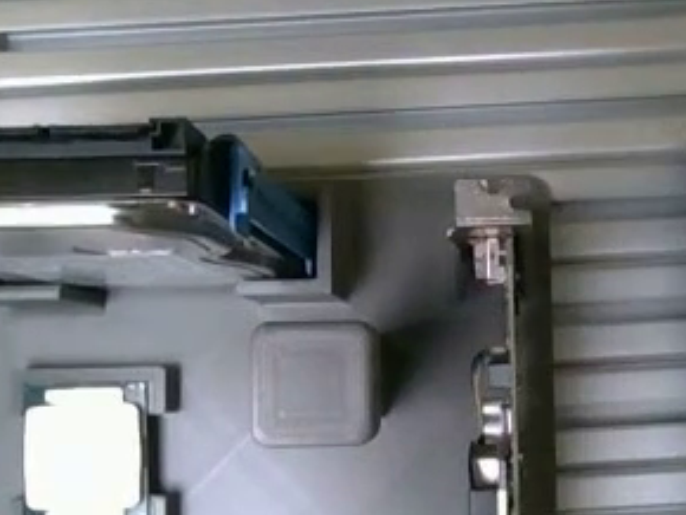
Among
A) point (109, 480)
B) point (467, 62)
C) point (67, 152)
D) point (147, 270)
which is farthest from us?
point (467, 62)

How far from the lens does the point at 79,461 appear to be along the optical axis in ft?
1.149

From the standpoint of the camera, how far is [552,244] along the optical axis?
1.173 ft

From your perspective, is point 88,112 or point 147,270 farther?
point 88,112

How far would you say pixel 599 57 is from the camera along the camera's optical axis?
0.363 m

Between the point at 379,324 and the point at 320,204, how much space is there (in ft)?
0.188

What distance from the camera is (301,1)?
38.2cm

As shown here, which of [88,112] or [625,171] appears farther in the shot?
[88,112]

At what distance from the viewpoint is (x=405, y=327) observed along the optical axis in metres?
0.355

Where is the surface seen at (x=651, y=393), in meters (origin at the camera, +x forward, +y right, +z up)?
(0.345, 0.119, -0.052)

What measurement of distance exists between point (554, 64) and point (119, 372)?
20.5 cm

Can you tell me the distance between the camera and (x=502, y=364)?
0.274 metres

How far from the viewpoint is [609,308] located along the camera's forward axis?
1.151ft

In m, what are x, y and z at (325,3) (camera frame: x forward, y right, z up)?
(0.381, -0.006, 0.101)

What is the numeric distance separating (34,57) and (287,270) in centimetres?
15.2

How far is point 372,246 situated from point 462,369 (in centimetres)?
5.8

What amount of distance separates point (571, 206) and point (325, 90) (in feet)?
0.353

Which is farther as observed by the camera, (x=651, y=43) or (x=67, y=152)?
(x=651, y=43)

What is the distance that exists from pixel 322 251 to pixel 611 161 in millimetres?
121

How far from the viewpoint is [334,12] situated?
0.380m

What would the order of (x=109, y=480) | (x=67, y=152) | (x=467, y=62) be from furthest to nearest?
(x=467, y=62) → (x=109, y=480) → (x=67, y=152)

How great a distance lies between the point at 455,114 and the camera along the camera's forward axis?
0.369 meters

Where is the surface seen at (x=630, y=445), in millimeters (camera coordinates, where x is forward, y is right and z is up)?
(344, 110, -72)
